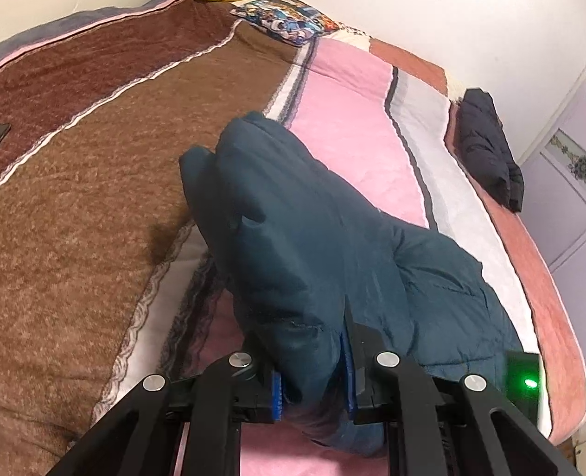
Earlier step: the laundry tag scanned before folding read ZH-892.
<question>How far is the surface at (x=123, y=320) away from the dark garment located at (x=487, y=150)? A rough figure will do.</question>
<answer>approximately 123 centimeters</answer>
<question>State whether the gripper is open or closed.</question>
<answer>Partly closed, pinching dark fabric</answer>
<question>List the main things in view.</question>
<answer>Dark blue fabric, striped bedspread, brown fuzzy blanket, patterned fabric, black bundle, gripper</answer>
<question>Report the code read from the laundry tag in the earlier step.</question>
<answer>The laundry tag read ZH-892.</answer>
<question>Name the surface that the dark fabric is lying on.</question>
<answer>A bed with a striped cover</answer>
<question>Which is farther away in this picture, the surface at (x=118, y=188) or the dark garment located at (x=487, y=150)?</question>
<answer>the dark garment located at (x=487, y=150)</answer>
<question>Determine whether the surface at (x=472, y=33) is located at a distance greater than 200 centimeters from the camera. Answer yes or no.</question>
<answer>no</answer>
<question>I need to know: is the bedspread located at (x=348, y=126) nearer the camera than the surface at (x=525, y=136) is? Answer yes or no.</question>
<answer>yes</answer>
